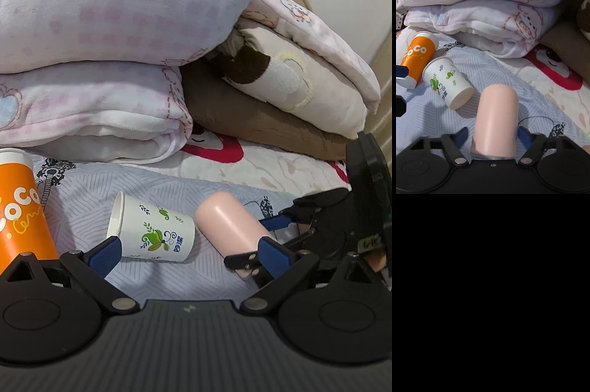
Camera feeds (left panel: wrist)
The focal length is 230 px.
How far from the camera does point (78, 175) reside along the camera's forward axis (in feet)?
0.85

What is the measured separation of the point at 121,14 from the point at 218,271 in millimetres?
307

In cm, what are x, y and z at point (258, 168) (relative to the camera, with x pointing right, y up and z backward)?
(13.3, 5.8, -46.4)

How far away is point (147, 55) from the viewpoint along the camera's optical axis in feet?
0.75

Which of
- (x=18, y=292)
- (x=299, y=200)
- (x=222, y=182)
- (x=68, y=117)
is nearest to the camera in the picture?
(x=18, y=292)

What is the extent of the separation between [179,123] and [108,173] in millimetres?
124

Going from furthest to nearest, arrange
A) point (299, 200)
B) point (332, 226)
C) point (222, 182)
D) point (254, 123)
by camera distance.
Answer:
point (254, 123) > point (222, 182) > point (299, 200) > point (332, 226)

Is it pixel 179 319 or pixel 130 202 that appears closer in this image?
pixel 179 319

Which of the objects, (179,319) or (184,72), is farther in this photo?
(184,72)

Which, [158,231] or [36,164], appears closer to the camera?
[158,231]

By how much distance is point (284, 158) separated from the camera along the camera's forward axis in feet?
1.76

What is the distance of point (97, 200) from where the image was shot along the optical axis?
0.837 ft

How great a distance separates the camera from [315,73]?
14.85 inches

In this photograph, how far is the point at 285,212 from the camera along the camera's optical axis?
0.856 feet

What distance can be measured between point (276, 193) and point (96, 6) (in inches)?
15.87

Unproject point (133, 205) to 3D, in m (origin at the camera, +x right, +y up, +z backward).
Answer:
(-0.057, -0.009, -0.201)

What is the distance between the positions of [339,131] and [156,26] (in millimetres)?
561

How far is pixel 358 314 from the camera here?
47mm

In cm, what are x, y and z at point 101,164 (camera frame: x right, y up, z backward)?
(-13.6, 4.5, -29.9)

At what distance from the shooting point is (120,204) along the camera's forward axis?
7.60 inches

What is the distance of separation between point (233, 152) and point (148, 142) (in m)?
0.21

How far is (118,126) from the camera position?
0.26 m

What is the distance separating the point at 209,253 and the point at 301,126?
0.42 m
